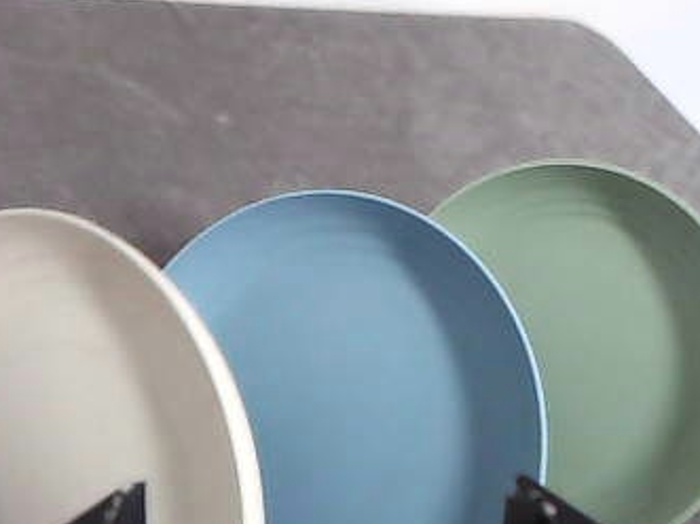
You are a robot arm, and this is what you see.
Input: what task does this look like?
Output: probably picking up or stacking dishes
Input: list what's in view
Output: cream, blue and green round dishes, grey surface, dark gripper tips
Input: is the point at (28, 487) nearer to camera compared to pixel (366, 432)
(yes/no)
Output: Yes
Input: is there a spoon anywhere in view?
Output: no
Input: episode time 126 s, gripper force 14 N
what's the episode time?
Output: 126 s
